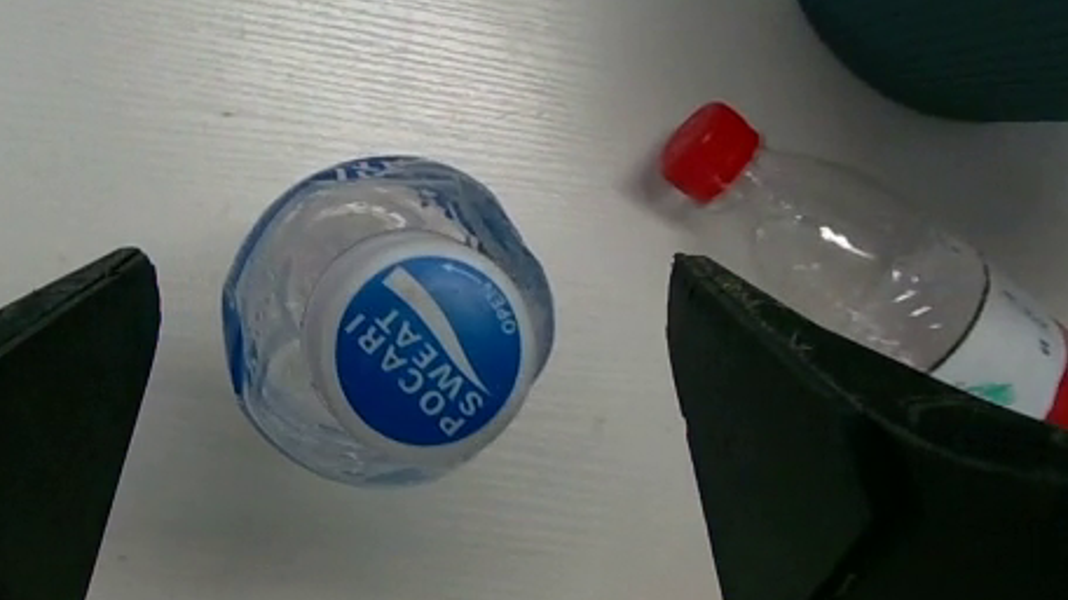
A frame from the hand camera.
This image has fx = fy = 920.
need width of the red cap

3.1 cm

